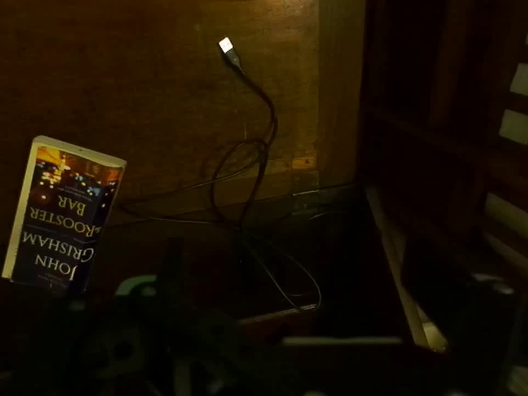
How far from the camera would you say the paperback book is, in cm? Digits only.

49.7

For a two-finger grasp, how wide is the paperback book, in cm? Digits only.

10.4

